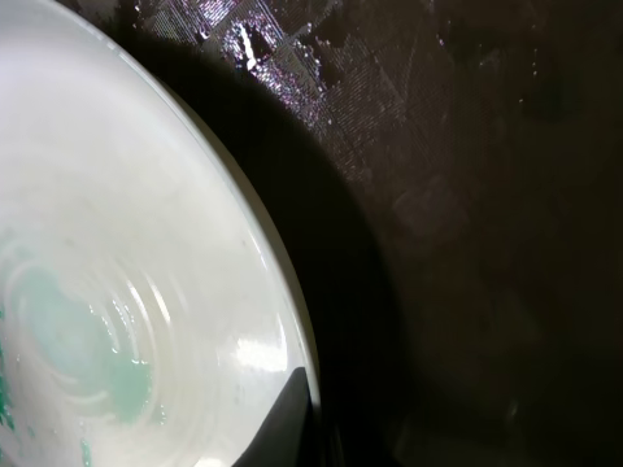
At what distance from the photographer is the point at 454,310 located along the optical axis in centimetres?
8.6

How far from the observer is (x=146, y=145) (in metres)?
0.10

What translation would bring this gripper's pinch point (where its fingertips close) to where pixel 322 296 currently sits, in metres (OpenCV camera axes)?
(0.001, -0.020, 0.001)

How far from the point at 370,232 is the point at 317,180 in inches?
0.62

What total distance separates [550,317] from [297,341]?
0.05 metres

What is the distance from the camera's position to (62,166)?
0.11 meters

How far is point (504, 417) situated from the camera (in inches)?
3.43

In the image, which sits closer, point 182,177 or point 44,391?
point 182,177

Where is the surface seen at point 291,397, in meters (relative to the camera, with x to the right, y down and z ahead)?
(-0.004, 0.030, 0.076)

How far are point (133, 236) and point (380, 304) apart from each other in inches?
2.48

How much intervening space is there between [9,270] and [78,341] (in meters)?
0.03

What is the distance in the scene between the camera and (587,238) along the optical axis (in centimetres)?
7.4

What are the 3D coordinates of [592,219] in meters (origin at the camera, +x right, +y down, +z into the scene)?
(0.050, -0.002, 0.073)

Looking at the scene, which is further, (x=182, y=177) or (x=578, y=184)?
(x=182, y=177)

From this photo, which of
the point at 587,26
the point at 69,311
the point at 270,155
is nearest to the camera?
the point at 587,26

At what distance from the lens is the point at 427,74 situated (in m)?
0.08

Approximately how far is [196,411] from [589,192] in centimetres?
10.6

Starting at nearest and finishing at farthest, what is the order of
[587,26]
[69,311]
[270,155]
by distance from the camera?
[587,26]
[270,155]
[69,311]

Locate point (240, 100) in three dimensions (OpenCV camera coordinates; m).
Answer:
(-0.015, -0.029, 0.092)

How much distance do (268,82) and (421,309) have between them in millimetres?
58

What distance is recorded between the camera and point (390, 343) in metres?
0.09

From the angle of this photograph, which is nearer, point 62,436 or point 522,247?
point 522,247

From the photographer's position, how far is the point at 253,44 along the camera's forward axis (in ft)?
0.29

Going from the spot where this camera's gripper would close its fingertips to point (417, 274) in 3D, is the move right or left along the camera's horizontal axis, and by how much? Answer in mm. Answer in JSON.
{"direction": "right", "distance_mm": 20}

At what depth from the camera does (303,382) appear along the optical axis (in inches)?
3.24

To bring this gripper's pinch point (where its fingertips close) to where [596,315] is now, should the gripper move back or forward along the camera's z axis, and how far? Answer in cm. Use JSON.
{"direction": "back", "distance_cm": 1.9}

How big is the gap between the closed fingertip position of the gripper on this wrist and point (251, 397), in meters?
0.02
